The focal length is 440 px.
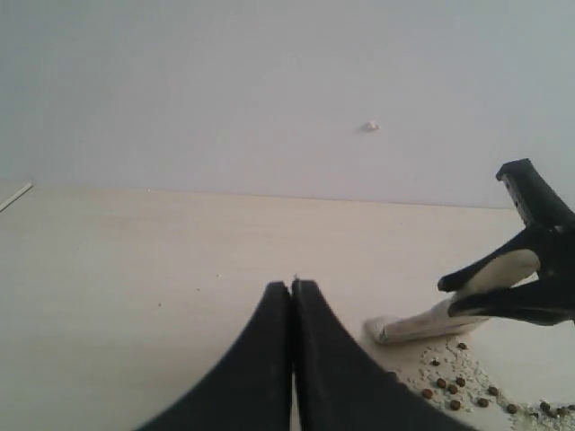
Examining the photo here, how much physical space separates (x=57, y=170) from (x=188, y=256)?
1.037 ft

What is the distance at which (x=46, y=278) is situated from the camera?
0.488 meters

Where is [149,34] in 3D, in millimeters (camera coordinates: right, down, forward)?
(-185, -219, 606)

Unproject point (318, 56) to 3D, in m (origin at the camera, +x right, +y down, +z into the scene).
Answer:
(0.045, -0.194, 0.615)

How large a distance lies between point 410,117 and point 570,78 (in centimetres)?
22.0

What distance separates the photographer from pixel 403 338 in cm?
41.9

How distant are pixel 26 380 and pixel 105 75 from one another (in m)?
0.424

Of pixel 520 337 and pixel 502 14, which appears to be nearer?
pixel 520 337

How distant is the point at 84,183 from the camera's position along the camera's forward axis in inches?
28.26

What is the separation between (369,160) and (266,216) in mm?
185

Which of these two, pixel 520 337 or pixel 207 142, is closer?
pixel 520 337

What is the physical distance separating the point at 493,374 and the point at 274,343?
381 mm

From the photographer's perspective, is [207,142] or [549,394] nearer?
[549,394]

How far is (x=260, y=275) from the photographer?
51.2cm

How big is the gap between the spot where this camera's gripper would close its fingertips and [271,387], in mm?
50

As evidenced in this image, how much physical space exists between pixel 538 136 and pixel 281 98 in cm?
38.7

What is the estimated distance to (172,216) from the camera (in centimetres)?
63.7

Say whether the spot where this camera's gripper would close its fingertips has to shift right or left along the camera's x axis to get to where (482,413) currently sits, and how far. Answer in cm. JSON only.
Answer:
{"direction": "right", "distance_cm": 15.4}

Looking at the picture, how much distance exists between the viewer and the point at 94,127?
0.672 m

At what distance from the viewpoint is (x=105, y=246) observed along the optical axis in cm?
55.4

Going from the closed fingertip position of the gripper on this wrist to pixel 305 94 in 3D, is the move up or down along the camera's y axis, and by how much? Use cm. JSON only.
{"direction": "up", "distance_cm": 17.8}

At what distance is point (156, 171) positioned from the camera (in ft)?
2.314

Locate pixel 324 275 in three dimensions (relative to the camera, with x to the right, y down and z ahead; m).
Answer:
(0.046, 0.094, 0.519)

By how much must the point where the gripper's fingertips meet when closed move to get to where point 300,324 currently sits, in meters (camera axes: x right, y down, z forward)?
(0.001, -0.005, -0.027)

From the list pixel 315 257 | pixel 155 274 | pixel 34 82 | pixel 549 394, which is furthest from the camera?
pixel 34 82

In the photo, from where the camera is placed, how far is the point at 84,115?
0.663m

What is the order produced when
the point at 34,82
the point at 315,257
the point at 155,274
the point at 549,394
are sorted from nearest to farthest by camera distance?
1. the point at 549,394
2. the point at 155,274
3. the point at 315,257
4. the point at 34,82
